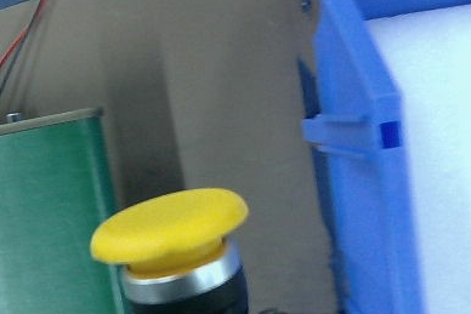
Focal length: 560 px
**Question:** What depth does the camera see the yellow cap located at (170, 233) at?
[A] 211 mm
[B] 59 mm
[C] 90 mm
[D] 138 mm
**Answer:** [D] 138 mm

**Question:** How long is the yellow cap located at (170, 233) please?
[A] 74 mm
[B] 41 mm
**Answer:** [B] 41 mm

